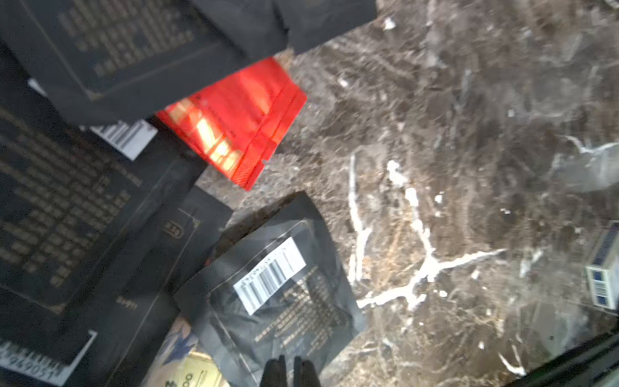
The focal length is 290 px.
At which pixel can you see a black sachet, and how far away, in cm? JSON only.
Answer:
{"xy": [273, 290], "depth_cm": 13.4}

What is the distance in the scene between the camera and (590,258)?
0.358 meters

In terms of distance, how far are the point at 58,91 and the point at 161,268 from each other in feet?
0.202

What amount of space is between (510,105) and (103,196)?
29.7 centimetres

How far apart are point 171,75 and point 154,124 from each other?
0.083 feet

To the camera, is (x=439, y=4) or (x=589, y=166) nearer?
(x=439, y=4)

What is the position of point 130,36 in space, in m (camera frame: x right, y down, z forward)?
(-0.055, -0.045, 0.089)

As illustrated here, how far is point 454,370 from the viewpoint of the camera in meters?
0.223

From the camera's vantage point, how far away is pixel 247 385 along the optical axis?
12.8cm

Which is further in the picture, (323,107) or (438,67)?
(438,67)

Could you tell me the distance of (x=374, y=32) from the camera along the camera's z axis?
175 millimetres

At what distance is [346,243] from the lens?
16.6 cm

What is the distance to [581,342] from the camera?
356 millimetres

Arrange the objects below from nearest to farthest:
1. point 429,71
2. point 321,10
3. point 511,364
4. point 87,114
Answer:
1. point 87,114
2. point 321,10
3. point 429,71
4. point 511,364

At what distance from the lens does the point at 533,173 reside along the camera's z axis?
11.04 inches

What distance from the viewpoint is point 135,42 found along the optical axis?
0.090m

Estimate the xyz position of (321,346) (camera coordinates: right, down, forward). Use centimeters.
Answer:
(0.6, 7.8, 15.3)

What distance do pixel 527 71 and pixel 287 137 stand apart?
24.9 centimetres
